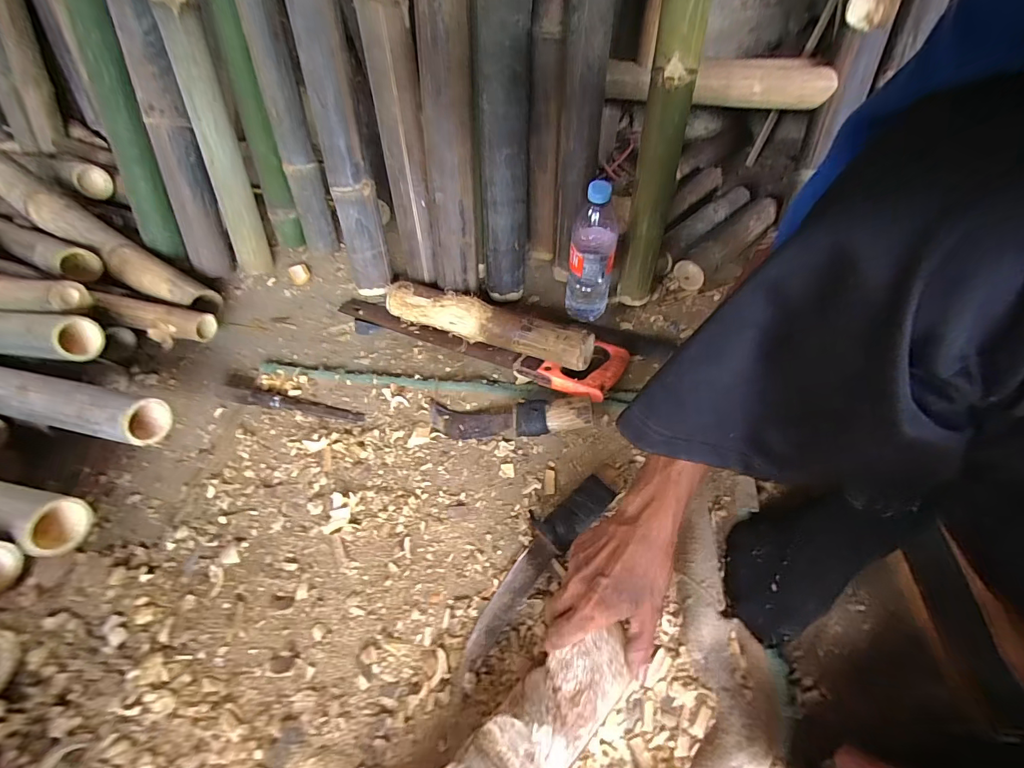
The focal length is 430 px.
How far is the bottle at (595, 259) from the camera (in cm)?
66.4
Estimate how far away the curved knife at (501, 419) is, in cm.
61.6
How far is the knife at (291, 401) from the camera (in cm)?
66.9
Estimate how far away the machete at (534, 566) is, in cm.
50.8
